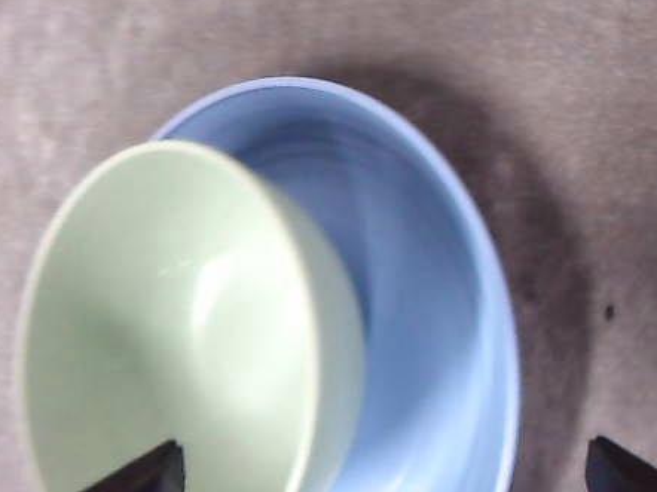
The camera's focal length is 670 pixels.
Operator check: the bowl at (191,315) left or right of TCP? left
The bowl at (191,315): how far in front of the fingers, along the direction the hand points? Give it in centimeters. 14.1 cm
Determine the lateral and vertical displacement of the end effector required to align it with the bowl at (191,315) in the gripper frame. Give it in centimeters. left 7.7 cm, down 3.0 cm
